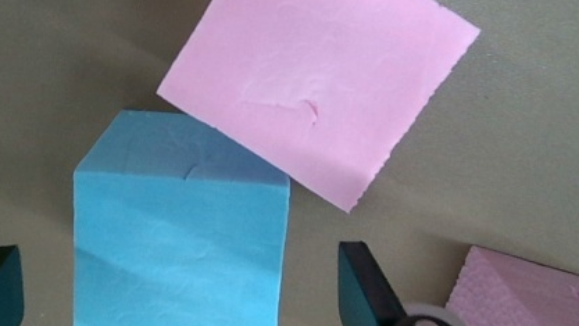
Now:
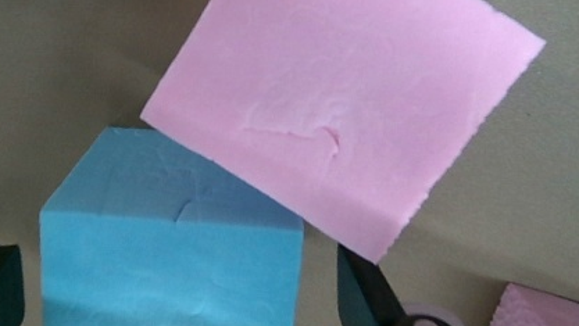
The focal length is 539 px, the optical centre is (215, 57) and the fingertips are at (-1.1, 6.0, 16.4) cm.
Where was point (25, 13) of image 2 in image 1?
[51, 10]
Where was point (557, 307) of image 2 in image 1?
[515, 267]
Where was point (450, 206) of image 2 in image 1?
[420, 177]
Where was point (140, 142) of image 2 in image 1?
[152, 121]
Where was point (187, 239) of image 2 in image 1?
[194, 194]
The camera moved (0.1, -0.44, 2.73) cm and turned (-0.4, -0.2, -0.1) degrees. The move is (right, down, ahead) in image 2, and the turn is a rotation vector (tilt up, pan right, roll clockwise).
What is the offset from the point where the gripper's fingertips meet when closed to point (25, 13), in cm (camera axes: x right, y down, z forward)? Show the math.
Match in image 1: (51, 10)
Lens distortion: small
Without the rotation = (51, 10) rotated by (0.4, 0.2, 0.1) degrees = (53, 6)
Parallax in x = 53 - 25 = 28 px
Pixels from centre = 53 - 215 = -162 px
Depth = (focal length · move right - pixels from centre · move ahead) / parallax = (539 · 0.1 - (-162) · 2.73) / 28 = (53.9 - (-442.26)) / 28 = 496.16 / 28 = 17.7 cm
Right of the camera = (x - centre x) · depth / focal length = (25 - 215) · 17.7 / 539 = -6.2 cm
Down from the camera = (y - centre y) · depth / focal length = (13 - 57) · 17.7 / 539 = -1.4 cm
From the fingertips = (right, down, depth) - fingertips = (-6.2, -1.4, 17.7) - (-1.1, 6.0, 16.4) = (-5.1, -7.4, 1.3) cm
Between the fingers? no
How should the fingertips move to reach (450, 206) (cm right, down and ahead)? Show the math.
Match in image 1: (420, 177)
Lens distortion: small
Without the rotation = (420, 177) rotated by (0.4, 0.2, 0.1) degrees = (422, 174)
Parallax in y = 174 - 206 = -32 px
Pixels from centre = 174 - 57 = 117 px
Depth = (focal length · move down - pixels from centre · move ahead) / parallax = (539 · (-0.44) - 117 · 2.73) / (-32) = (-237.16 - 319.41) / (-32) = -556.57 / (-32) = 17.4 cm
Right of the camera = (x - centre x) · depth / focal length = (450 - 215) · 17.4 / 539 = 7.6 cm
Down from the camera = (y - centre y) · depth / focal length = (206 - 57) · 17.4 / 539 = 4.8 cm
From the fingertips = (right, down, depth) - fingertips = (7.6, 4.8, 17.4) - (-1.1, 6.0, 16.4) = (8.7, -1.2, 1.0) cm
Between the fingers? no
